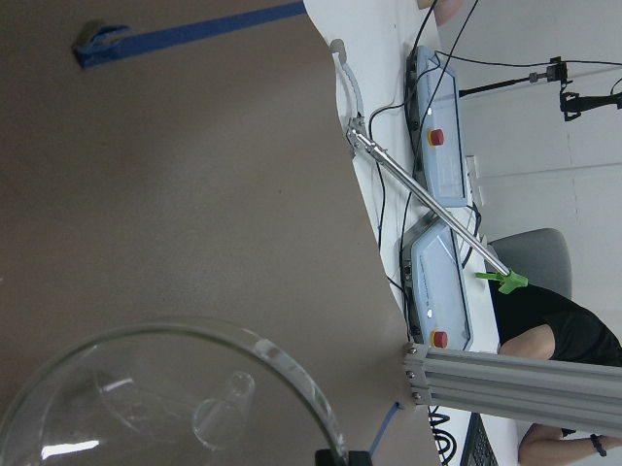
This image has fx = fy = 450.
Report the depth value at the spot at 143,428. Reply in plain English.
About 19.6 cm from the camera.
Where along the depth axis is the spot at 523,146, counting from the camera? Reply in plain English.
Depth: 203.3 cm.
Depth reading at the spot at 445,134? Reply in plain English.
Looks like 86.0 cm.
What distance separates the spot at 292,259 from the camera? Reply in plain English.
Looks like 33.4 cm.
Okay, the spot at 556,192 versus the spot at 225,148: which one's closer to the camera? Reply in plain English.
the spot at 225,148
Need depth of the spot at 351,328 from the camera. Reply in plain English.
Depth: 39.9 cm.
